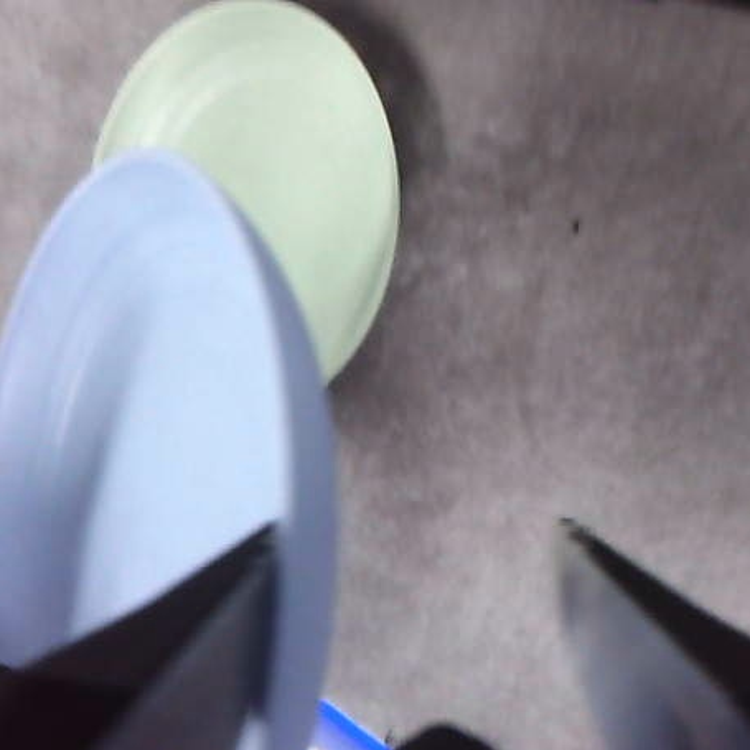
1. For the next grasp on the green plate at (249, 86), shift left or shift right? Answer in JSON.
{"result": "left"}
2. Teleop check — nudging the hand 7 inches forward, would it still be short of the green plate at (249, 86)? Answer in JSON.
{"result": true}
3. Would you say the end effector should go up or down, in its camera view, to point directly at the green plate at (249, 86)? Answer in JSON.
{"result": "up"}
